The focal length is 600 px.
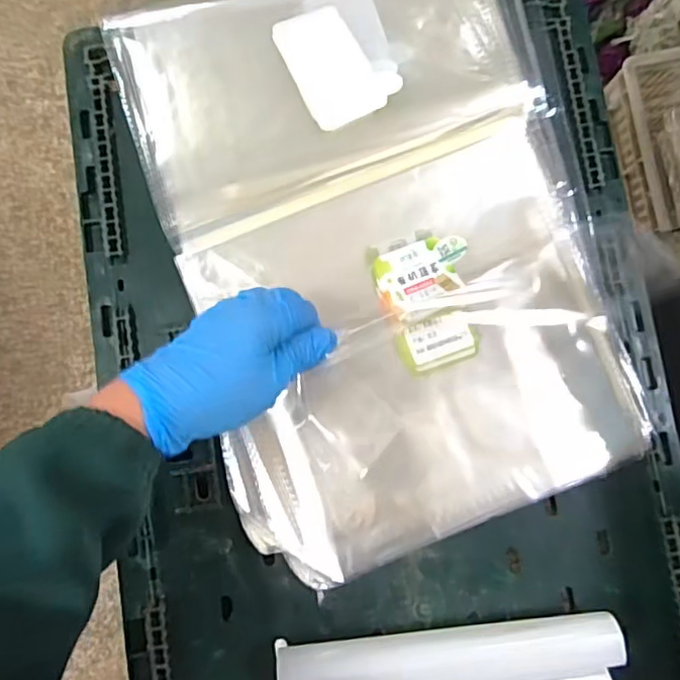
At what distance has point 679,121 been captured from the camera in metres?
1.094

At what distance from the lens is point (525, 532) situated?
40.6 centimetres

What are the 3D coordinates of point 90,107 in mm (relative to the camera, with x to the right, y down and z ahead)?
(-182, -171, 448)

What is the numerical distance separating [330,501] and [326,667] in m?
0.098

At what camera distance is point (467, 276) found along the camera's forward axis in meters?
0.411

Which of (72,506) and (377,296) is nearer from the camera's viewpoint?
(72,506)

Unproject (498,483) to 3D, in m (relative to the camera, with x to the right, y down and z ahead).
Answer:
(0.108, 0.097, 0.401)

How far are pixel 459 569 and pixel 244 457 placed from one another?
163 mm

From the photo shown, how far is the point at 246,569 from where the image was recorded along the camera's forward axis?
0.409m

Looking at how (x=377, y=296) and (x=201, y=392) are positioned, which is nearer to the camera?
(x=201, y=392)

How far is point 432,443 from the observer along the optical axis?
407mm

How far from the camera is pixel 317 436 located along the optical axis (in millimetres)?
399

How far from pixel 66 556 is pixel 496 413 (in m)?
0.270

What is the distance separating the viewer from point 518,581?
1.318ft

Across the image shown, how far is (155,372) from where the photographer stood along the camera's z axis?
0.315 meters

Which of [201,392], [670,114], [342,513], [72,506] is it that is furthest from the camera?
[670,114]

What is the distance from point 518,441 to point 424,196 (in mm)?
183

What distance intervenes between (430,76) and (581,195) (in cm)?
13.9

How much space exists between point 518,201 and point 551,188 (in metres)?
0.030

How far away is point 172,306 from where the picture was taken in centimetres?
43.5

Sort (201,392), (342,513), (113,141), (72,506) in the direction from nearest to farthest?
(72,506)
(201,392)
(342,513)
(113,141)

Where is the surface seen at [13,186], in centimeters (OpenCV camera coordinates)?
(-67.8, -32.1, 128.6)

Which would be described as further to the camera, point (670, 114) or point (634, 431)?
point (670, 114)
